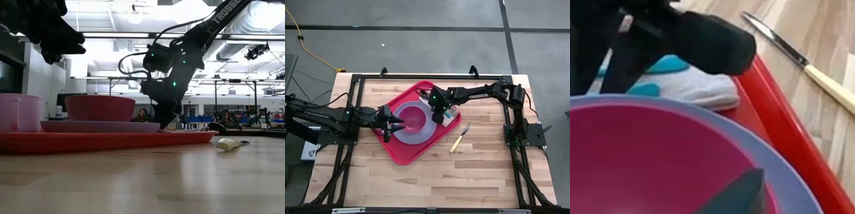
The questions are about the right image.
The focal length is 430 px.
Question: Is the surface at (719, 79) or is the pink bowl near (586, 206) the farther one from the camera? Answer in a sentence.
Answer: Comparing the pink bowl near (586, 206) and the surface at (719, 79), the more distant object is the surface at (719, 79).

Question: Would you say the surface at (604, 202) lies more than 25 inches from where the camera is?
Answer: nope

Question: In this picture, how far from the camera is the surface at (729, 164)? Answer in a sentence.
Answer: Along the camera's viewing axis, the surface at (729, 164) is 9.7 inches out.

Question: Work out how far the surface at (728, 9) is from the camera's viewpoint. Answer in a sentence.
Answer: The estimated depth of the surface at (728, 9) from the camera is 19.7 inches.

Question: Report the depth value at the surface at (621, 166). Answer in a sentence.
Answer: The distance between the lens and the surface at (621, 166) is 10.2 inches.

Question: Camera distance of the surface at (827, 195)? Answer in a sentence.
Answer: The estimated depth of the surface at (827, 195) from the camera is 12.2 inches.

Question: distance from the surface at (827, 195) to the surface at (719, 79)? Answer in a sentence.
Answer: The Euclidean distance from the surface at (827, 195) to the surface at (719, 79) measures 5.7 inches.

